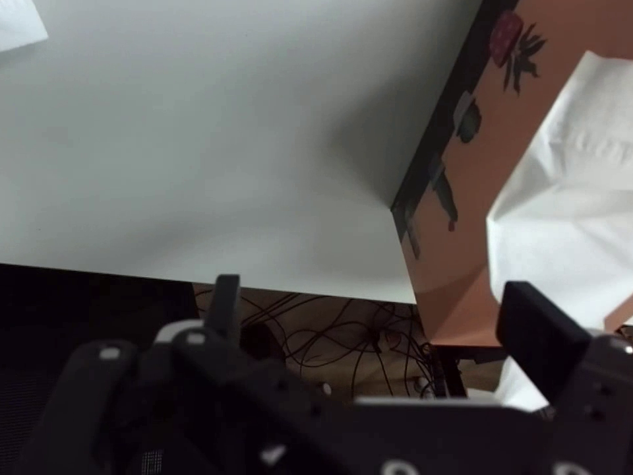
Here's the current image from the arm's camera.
[request] So how far away from us is pixel (269, 185) in this picture?
[reply] 360 millimetres.
[request] depth of pixel (330, 196)
[reply] 375 millimetres.
[request] How far from the camera would you say pixel (86, 243) is?
[reply] 386 millimetres.
[request] From this vantage point, how far off is pixel (438, 300)?
[reply] 309 millimetres.
